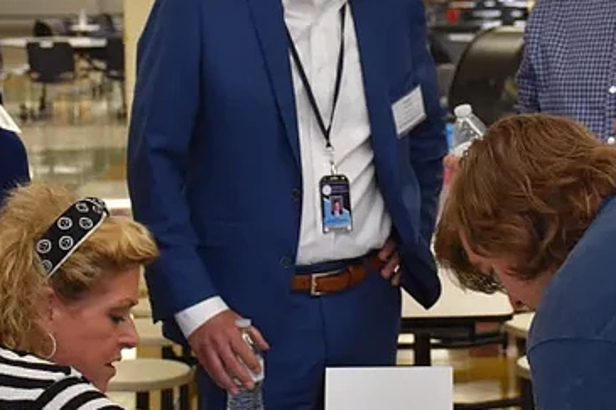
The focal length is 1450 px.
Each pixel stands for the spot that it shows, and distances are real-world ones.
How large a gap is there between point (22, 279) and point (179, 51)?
100 cm

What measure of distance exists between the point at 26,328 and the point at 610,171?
0.70 m

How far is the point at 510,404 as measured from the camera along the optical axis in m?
4.84

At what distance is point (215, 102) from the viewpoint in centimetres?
266

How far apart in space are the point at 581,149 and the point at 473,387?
12.9ft

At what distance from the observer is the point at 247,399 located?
252 cm

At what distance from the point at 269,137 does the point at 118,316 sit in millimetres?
906

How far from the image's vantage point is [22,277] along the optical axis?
172 centimetres

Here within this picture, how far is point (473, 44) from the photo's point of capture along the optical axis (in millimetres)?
7130

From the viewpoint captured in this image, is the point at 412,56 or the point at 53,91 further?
the point at 53,91

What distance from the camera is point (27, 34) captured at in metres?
30.0

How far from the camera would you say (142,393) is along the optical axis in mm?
4727

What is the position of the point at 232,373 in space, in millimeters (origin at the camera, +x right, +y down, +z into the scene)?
(-131, 292, 2534)

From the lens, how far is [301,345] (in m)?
2.63

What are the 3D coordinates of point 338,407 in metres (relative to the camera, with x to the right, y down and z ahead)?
(0.05, 0.31, 2.20)

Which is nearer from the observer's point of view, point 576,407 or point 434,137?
point 576,407

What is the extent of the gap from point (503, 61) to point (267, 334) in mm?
4560

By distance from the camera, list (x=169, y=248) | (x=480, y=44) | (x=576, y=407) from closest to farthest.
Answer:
(x=576, y=407), (x=169, y=248), (x=480, y=44)

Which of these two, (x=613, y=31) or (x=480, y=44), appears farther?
(x=480, y=44)

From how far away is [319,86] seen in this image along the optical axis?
270 cm

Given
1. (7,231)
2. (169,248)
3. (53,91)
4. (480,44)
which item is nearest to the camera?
(7,231)

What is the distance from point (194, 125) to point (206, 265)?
0.85 ft

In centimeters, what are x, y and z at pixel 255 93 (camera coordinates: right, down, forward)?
(-9, -20, 265)
